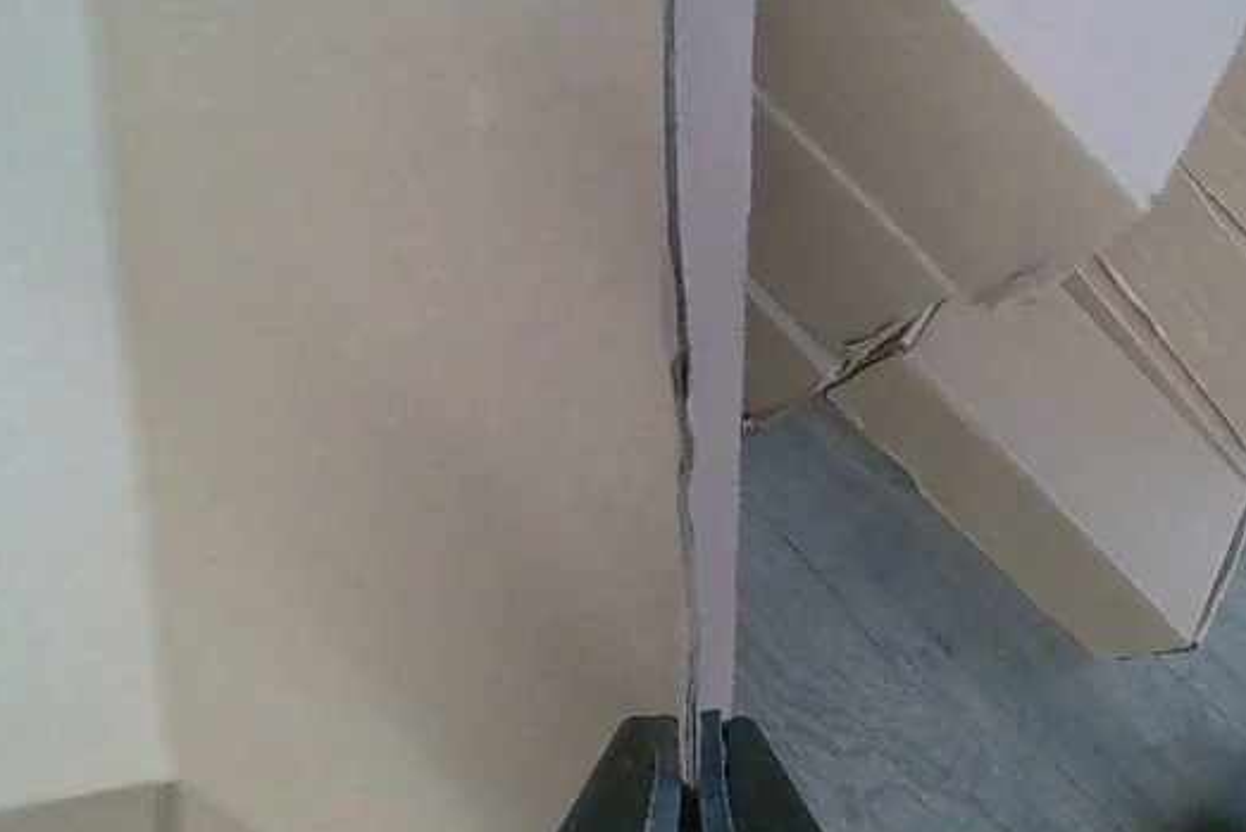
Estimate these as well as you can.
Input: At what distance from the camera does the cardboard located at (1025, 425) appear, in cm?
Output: 37.3 cm
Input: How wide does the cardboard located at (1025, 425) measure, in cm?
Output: 10.5 cm
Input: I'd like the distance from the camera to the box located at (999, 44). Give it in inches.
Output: 8.5 in
